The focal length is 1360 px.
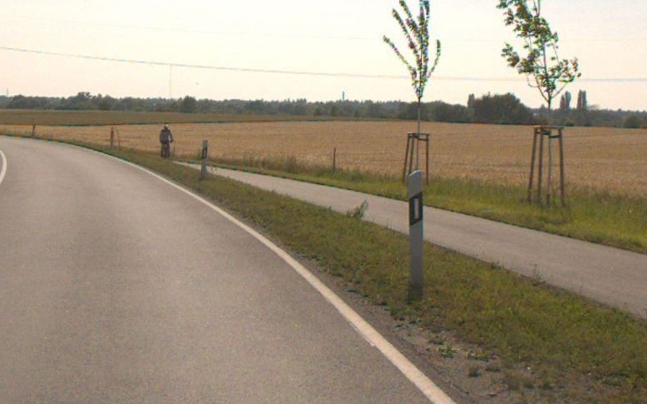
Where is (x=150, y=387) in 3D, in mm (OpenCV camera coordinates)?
(-978, 1002, 7701)

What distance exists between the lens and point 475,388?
8108 millimetres

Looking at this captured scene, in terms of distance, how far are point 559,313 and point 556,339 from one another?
1.45m

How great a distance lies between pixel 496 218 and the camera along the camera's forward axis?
87.4 feet

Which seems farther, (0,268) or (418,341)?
(0,268)

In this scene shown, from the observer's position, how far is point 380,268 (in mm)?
13499

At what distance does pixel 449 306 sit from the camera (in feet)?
37.0

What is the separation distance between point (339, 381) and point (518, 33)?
2516 centimetres

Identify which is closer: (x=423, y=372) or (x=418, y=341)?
(x=423, y=372)

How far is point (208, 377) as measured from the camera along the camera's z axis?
26.4 ft

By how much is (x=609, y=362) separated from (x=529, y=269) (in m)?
7.20

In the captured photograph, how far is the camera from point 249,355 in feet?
29.1

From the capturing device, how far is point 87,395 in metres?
7.41

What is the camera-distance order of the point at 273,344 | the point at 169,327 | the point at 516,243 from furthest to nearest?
the point at 516,243, the point at 169,327, the point at 273,344

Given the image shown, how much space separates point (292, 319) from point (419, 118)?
31.6 m

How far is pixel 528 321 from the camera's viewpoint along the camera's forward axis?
10391 millimetres

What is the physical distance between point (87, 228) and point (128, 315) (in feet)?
26.8

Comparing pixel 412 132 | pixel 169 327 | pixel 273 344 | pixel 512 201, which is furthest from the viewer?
pixel 412 132

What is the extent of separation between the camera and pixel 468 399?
7.62m

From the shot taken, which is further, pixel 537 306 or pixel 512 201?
pixel 512 201

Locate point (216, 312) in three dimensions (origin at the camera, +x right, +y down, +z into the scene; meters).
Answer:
(-0.86, 0.84, 10.83)

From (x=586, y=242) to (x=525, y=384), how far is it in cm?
1351

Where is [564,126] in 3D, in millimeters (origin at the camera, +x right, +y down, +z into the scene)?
(5590, -1696, 32436)
